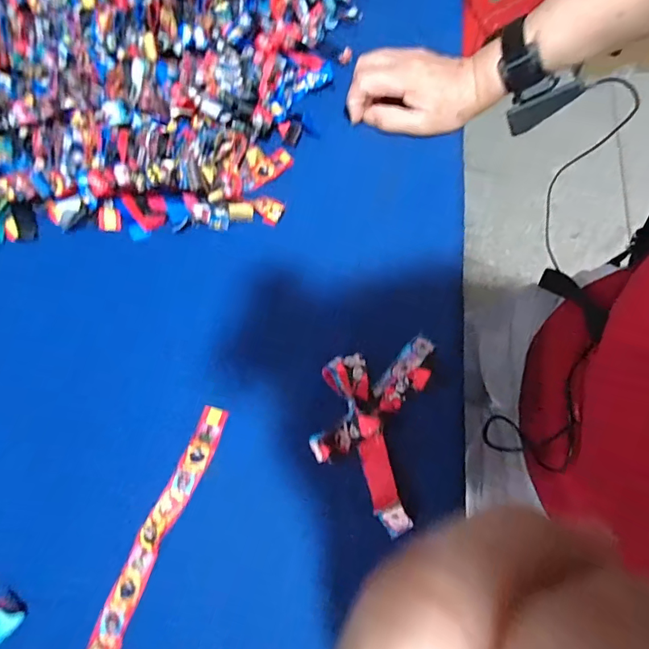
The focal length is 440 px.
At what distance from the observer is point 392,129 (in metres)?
0.472

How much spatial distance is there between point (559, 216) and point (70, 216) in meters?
1.295

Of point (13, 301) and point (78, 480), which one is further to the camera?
point (13, 301)

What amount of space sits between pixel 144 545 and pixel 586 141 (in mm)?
1392

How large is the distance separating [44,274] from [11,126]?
0.196 m

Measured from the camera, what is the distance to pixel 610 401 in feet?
1.024

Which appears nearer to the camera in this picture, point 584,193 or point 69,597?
point 69,597

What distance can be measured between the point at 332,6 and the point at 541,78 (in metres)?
0.295

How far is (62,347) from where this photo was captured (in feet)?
1.440

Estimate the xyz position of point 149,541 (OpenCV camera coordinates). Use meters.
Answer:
(-0.133, 0.164, 0.324)

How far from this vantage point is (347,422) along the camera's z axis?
0.345 metres

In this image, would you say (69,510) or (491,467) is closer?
(69,510)

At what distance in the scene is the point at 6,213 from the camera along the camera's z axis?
475 mm

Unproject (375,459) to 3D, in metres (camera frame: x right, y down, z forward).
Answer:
(0.040, 0.105, 0.338)

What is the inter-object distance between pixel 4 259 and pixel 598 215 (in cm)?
141.8

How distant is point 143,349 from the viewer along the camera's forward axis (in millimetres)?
441

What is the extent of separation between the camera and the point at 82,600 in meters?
0.311

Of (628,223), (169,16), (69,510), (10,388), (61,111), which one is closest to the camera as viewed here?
(69,510)

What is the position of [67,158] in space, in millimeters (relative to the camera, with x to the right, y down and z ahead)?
(-278, -179, 469)

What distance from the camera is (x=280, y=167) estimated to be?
466mm

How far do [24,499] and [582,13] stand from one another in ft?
2.049

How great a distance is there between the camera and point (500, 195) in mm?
1269

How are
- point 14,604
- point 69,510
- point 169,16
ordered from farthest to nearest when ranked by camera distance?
point 169,16
point 69,510
point 14,604
